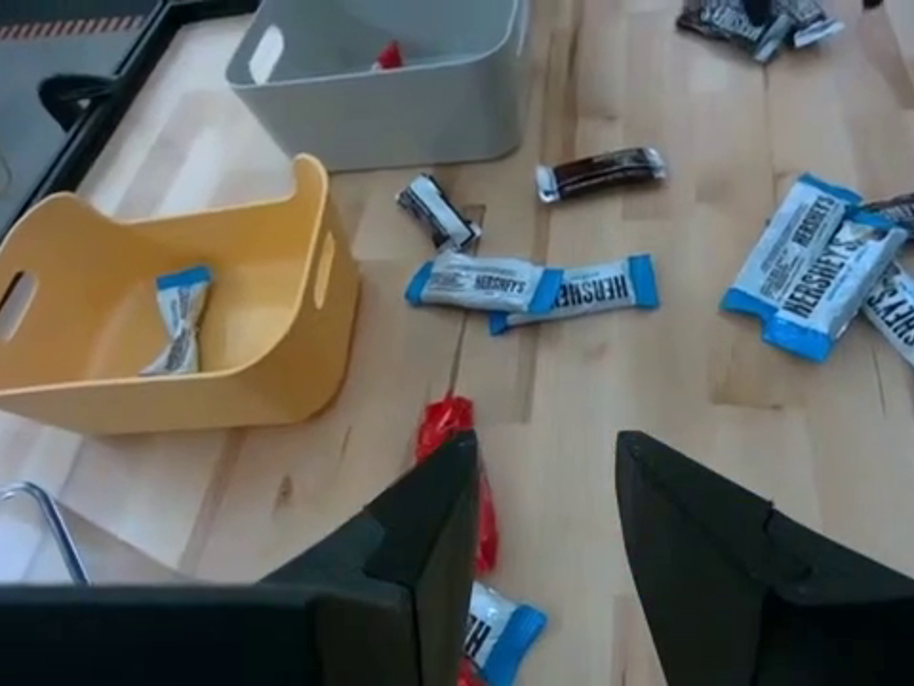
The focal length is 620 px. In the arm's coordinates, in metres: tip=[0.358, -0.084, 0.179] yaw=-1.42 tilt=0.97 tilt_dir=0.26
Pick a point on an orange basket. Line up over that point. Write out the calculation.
Orange basket: at (50, 368)
Where the gripper would land: (592, 638)
Offset right in the picture ≈ -0.307 m
Offset up in the picture ≈ 0.153 m
Picture right, in the arm's axes = (cos(yaw), sin(yaw)) = (cos(-1.42), sin(-1.42)) = (0.150, -0.989)
Picture up, in the arm's axes = (-sin(yaw), cos(yaw)) = (0.989, 0.150)
Move = offset right · picture right + offset up · picture up = -0.307 · (0.150, -0.989) + 0.153 · (0.989, 0.150) = (0.105, 0.327) m
Goal = tip + move = (0.358, -0.084) + (0.105, 0.327) = (0.463, 0.243) m
Length of the move = √(0.105² + 0.327²) = 0.343 m
Lined up before moving (within 0.02 m)? 0.343 ≥ 0.02, so no
